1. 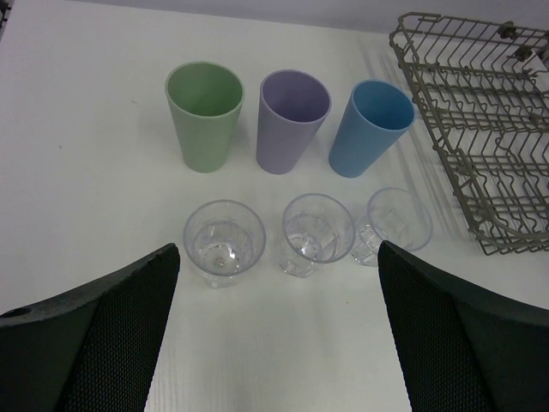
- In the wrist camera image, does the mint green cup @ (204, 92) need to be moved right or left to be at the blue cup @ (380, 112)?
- right
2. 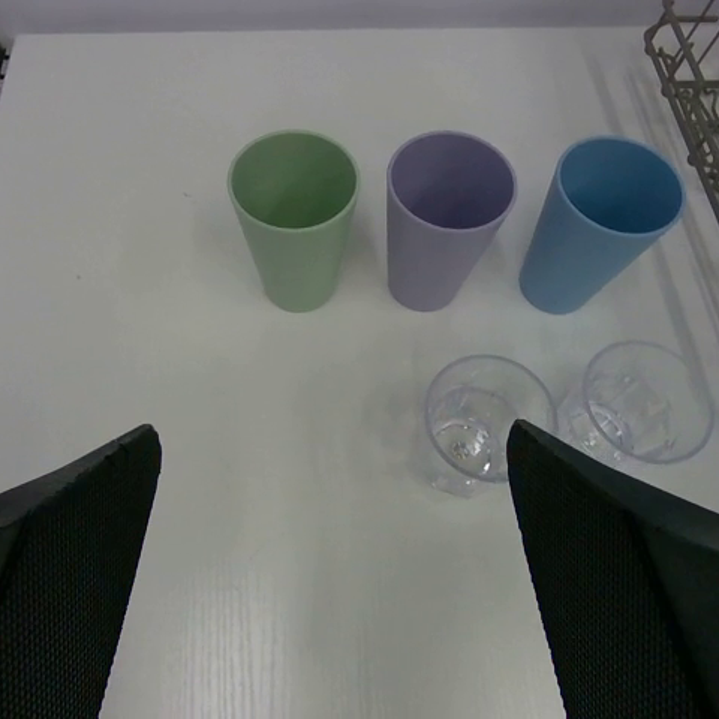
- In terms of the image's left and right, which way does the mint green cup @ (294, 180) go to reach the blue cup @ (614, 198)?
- right
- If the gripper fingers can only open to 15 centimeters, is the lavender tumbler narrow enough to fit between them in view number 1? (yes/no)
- yes
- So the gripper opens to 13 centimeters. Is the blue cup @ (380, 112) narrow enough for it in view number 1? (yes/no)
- yes
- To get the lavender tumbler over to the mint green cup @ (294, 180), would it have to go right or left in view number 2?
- left
